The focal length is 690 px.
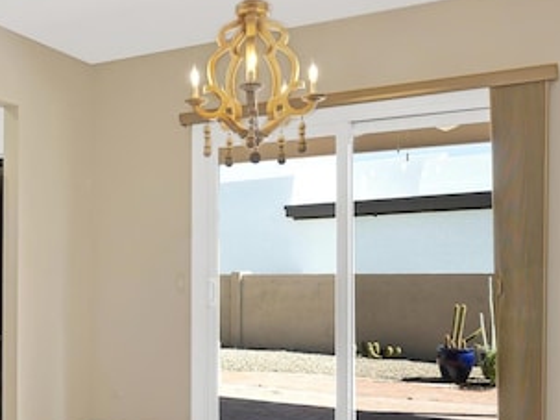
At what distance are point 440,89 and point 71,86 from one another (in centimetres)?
244

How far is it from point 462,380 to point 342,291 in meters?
0.95

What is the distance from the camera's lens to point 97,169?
16.1 ft

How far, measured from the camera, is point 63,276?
4.55m

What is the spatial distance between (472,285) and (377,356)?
28.5 inches

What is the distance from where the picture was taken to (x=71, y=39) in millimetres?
4433

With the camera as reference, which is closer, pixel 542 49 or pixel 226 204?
pixel 542 49

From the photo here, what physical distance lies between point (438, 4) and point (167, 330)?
2.55 metres

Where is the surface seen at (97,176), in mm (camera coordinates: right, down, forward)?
(-1313, -237, 4897)

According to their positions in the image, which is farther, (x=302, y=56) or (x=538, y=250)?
(x=302, y=56)

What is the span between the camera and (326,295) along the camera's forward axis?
4.25m

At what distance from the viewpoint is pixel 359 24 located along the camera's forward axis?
4221 millimetres

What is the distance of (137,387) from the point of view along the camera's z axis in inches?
181

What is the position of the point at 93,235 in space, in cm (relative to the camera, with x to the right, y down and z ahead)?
(-134, 18, 486)

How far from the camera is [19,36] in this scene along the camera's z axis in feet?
14.1

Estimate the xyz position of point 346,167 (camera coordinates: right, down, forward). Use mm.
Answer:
(379, -240, 4195)

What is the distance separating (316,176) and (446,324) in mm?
1180

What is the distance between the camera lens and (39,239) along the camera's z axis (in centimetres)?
436

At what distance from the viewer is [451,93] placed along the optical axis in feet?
13.0

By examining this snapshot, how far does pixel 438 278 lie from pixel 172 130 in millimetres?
1954
